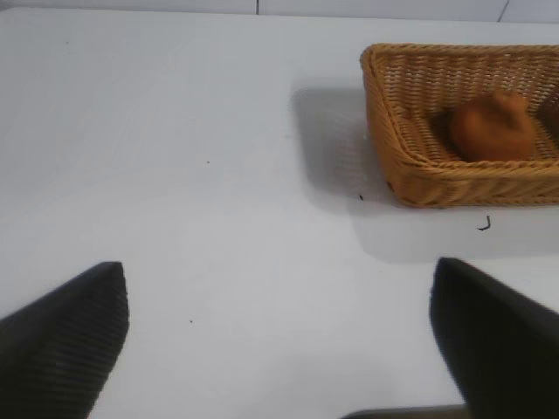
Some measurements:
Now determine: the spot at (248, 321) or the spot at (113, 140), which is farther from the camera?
the spot at (113, 140)
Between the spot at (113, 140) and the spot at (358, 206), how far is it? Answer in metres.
0.271 m
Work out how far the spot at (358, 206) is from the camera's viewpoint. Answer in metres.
0.461 m
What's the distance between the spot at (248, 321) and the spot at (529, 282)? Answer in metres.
0.257 m
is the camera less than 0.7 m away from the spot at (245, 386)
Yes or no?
yes
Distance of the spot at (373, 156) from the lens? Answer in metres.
0.509 m
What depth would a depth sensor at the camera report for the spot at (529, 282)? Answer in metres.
0.418 m
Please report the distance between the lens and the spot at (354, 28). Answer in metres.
0.690 m
